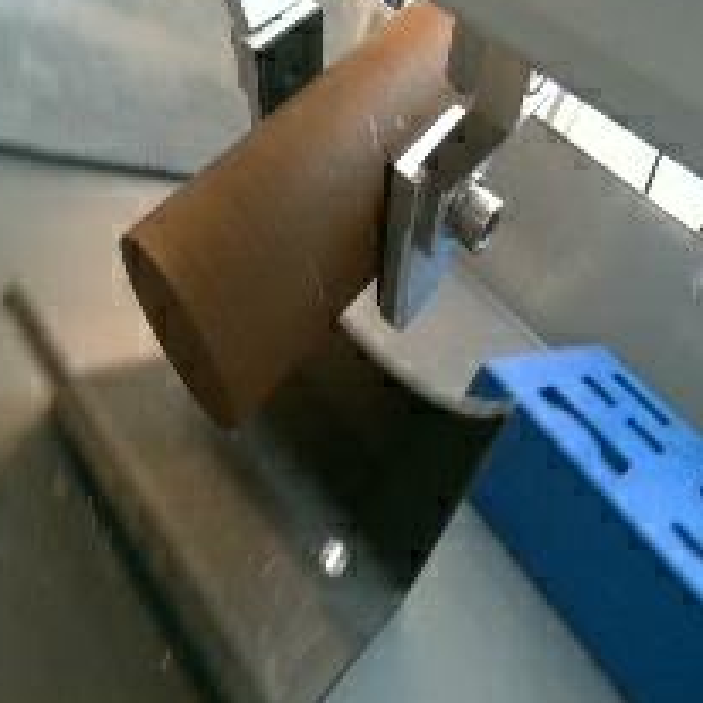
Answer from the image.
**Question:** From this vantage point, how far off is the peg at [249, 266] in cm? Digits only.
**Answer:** 10.0

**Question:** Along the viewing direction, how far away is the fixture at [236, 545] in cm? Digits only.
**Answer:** 17.4

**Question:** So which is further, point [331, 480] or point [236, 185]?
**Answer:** point [331, 480]

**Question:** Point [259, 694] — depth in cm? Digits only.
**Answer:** 14.6

